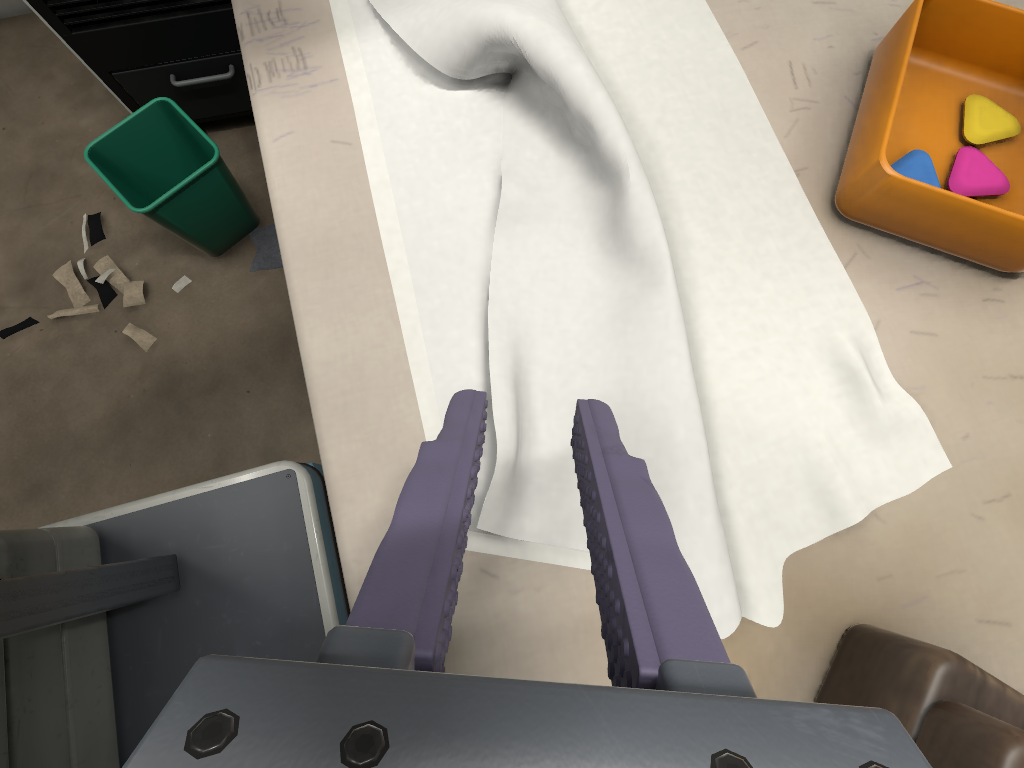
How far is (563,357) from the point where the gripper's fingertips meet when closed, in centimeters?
9.5

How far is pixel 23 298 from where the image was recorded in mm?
1110

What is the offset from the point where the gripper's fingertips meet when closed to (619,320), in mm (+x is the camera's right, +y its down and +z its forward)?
(49, -44, 88)

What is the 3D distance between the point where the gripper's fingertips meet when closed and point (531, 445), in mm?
83

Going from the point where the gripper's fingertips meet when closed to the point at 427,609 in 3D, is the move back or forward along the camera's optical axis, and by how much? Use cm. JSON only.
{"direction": "back", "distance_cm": 8.9}

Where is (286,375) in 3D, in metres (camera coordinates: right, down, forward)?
(-0.487, -0.018, 1.077)

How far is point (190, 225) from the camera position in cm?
100.7

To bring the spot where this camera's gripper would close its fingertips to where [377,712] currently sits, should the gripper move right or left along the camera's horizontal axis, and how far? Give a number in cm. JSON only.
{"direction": "left", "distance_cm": 2.0}

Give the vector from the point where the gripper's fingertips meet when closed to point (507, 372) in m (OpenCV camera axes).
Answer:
(-0.008, -0.017, 0.077)

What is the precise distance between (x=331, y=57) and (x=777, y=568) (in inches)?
14.84

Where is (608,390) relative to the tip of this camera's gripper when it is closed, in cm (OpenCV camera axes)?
(4.2, -0.8, 8.1)

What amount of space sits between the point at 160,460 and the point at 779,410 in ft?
3.837

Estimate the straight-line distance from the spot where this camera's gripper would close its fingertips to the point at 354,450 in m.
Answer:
0.118

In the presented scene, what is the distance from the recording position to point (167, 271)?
3.709ft

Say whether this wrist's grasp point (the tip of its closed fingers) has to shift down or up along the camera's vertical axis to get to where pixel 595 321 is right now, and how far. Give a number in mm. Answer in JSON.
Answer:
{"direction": "up", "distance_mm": 44}

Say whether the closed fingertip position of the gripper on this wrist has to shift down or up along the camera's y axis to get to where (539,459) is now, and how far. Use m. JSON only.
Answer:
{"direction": "down", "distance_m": 0.026}

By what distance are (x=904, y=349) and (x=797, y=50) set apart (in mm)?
197

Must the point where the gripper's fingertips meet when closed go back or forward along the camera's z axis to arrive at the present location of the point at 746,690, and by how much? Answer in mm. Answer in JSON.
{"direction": "back", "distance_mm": 100}

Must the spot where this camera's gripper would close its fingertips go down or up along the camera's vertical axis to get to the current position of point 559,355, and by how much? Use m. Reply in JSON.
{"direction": "up", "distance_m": 0.026}

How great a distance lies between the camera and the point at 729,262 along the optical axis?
275mm
